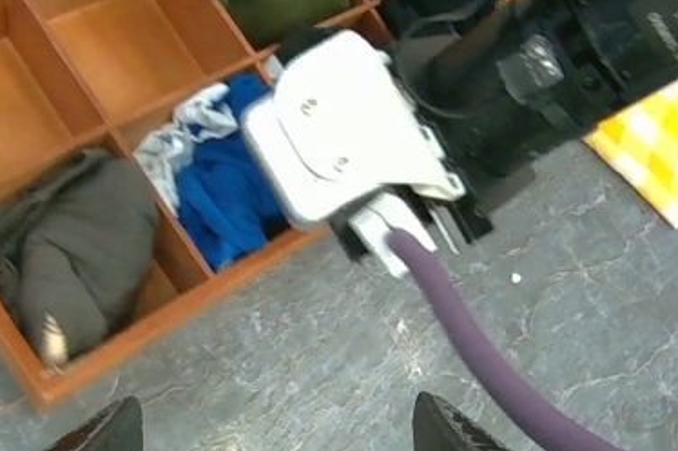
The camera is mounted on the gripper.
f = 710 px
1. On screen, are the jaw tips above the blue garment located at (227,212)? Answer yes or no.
No
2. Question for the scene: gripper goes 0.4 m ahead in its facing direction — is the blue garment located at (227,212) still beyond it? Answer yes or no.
No
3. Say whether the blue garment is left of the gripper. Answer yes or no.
Yes
